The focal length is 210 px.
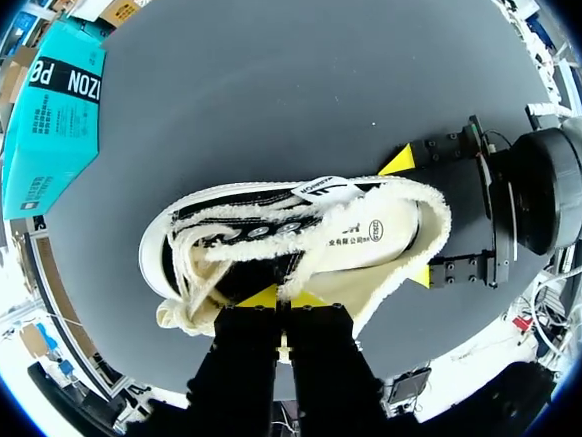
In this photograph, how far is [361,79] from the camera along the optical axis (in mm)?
157

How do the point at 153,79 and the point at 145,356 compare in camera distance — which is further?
the point at 145,356

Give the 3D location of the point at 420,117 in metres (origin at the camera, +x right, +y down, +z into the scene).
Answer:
(0.124, -0.094, 0.156)

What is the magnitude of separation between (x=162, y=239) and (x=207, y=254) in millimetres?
58

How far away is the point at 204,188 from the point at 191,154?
0.123ft

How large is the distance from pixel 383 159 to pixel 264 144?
10.5 centimetres

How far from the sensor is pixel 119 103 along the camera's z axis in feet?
0.60

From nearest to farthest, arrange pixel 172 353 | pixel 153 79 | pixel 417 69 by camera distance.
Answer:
pixel 417 69
pixel 153 79
pixel 172 353

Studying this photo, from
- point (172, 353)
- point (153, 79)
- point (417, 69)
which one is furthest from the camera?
point (172, 353)

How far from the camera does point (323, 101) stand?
0.540ft

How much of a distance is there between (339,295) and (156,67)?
312 mm

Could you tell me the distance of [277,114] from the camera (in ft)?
0.56

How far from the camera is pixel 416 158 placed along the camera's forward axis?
142 mm

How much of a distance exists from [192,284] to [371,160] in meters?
0.17

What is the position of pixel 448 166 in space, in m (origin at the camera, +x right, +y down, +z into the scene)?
(0.154, -0.049, 0.159)

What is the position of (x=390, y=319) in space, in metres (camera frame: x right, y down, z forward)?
(0.105, 0.107, 0.187)

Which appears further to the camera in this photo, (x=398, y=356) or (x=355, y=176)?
(x=398, y=356)

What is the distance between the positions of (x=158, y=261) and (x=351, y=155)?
179mm

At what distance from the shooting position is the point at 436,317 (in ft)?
0.60

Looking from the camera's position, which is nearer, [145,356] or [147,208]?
[147,208]

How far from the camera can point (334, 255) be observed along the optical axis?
5.64 inches

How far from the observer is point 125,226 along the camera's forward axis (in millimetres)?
204

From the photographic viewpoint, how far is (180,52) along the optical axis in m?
0.17
